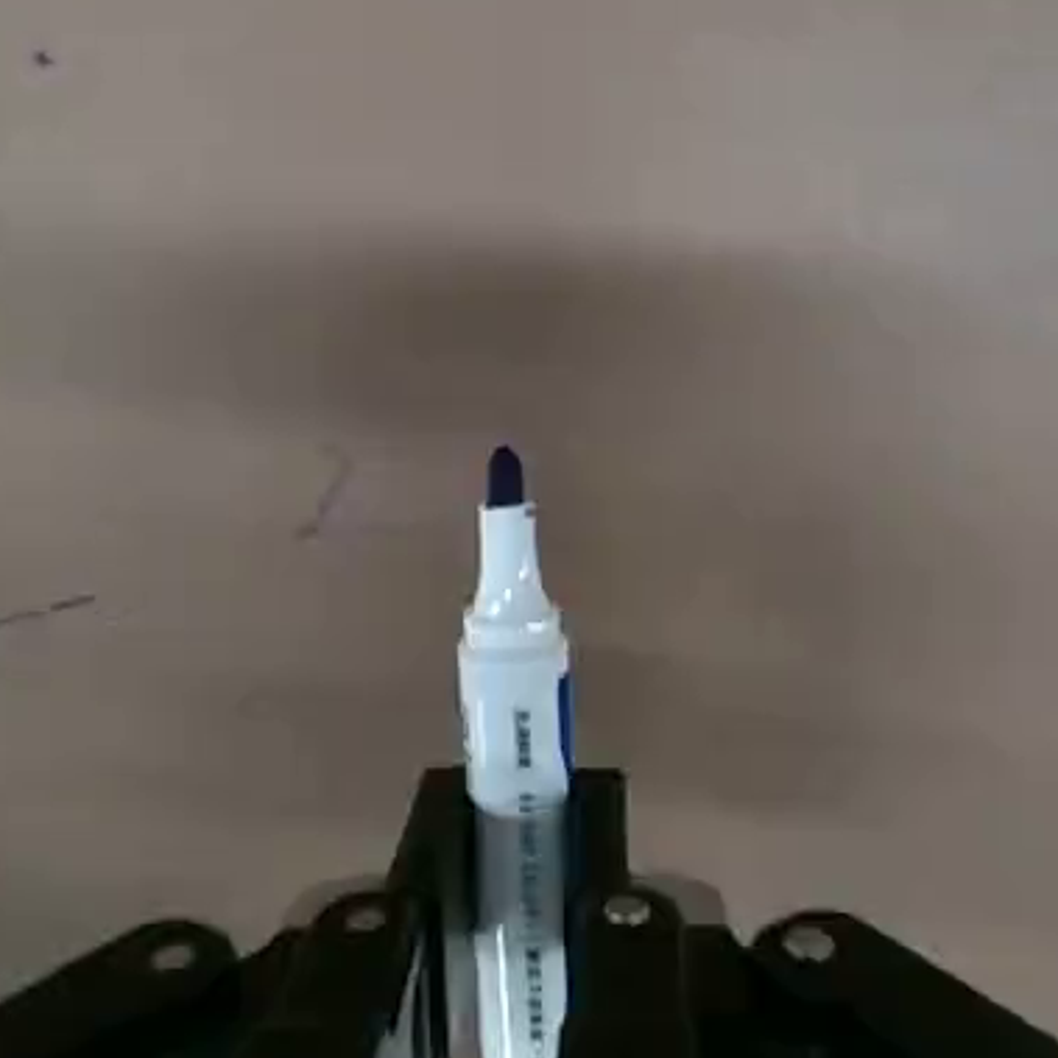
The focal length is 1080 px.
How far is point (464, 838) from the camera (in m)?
0.137
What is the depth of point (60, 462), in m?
0.214
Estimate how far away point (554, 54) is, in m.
0.190
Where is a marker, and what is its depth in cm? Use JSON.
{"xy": [515, 649], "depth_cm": 13.4}
